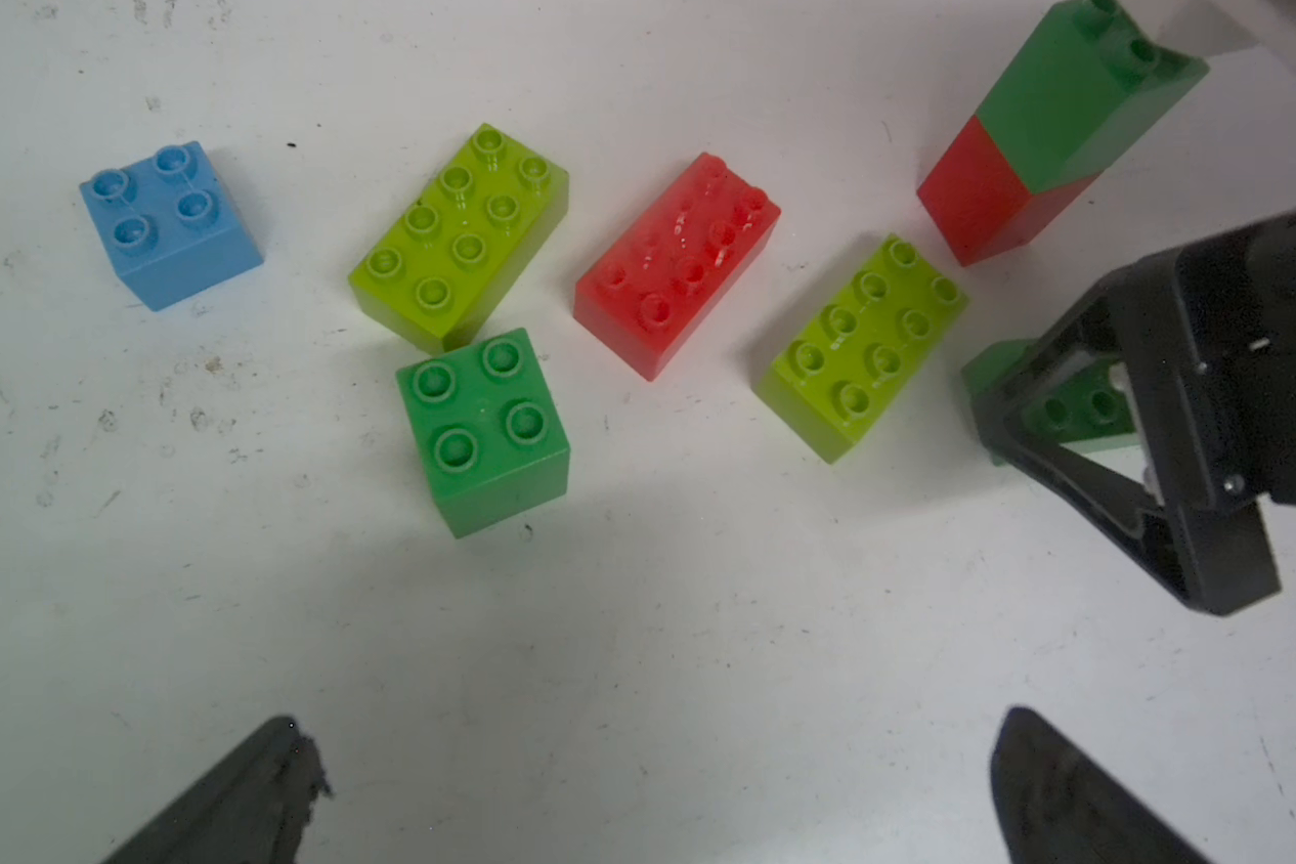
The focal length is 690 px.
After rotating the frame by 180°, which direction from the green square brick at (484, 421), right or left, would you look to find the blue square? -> Right
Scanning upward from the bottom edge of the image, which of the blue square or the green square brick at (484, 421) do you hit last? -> The blue square
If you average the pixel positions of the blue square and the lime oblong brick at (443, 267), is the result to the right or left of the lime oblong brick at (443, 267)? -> Left
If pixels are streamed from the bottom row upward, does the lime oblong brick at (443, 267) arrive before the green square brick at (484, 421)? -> No
